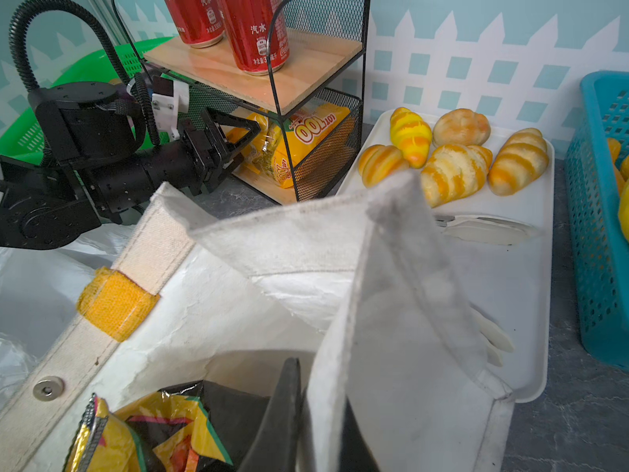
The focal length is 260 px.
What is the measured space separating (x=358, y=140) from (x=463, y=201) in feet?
0.583

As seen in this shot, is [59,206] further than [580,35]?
No

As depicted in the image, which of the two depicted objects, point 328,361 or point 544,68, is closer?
point 328,361

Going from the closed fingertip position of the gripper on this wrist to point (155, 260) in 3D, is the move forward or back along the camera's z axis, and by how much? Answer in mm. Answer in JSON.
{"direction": "forward", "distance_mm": 68}

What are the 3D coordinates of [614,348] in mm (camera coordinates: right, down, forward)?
(255, 89, 232)

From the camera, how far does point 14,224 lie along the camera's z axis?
0.235m

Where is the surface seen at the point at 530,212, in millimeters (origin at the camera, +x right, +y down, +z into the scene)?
(281, -29, 347)

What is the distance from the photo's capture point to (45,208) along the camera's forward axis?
246 millimetres

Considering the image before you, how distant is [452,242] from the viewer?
1.114 feet

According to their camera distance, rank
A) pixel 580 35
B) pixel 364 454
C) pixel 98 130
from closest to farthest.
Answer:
pixel 364 454 → pixel 98 130 → pixel 580 35

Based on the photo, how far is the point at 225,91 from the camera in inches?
11.73

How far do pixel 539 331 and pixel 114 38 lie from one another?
3.200 feet

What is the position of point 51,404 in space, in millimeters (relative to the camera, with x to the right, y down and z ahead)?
(-169, 101, 171)

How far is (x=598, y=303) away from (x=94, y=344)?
0.411 meters

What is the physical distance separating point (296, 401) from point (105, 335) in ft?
0.545

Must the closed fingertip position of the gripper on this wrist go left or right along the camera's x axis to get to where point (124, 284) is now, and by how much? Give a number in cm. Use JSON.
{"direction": "left", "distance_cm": 11.8}

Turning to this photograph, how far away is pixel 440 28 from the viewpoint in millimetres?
376

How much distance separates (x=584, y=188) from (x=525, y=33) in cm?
20.5

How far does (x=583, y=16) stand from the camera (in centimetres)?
31.1

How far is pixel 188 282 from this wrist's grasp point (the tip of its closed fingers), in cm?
11.5

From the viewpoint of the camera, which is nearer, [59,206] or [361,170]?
[59,206]

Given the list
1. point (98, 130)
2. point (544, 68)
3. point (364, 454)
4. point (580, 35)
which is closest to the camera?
point (364, 454)

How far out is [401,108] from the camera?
0.454 metres

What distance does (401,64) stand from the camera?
0.434m

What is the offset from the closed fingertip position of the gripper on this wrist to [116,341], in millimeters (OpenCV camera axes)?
(-130, 19, 81)

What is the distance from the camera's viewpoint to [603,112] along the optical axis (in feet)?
1.140

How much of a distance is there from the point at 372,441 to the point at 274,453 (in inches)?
4.34
